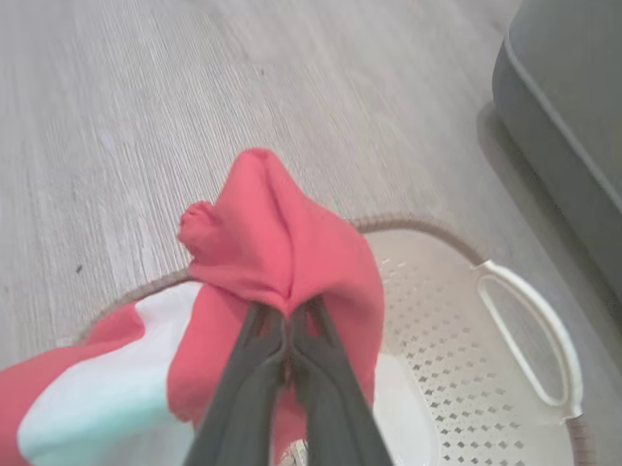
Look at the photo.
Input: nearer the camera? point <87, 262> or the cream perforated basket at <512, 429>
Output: I'd say the cream perforated basket at <512, 429>.
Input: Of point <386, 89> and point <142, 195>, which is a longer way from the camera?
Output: I'd go with point <386, 89>.
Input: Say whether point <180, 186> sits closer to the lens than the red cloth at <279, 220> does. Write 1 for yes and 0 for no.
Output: 0
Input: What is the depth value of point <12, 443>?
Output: About 101 mm from the camera.
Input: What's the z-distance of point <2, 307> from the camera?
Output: It's roughly 342 mm from the lens.
